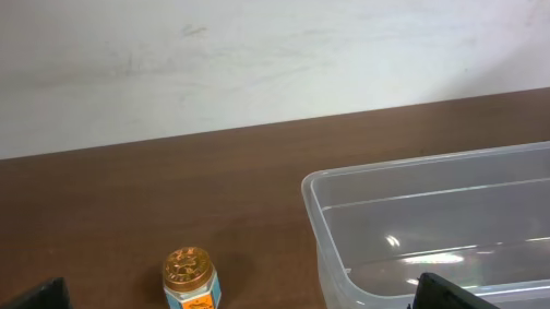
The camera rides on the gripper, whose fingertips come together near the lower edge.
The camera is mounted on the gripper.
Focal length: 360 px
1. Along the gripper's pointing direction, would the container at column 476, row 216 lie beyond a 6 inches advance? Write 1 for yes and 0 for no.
1
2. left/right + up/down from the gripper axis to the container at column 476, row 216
You'd move 21.8 centimetres right and 11.4 centimetres down.
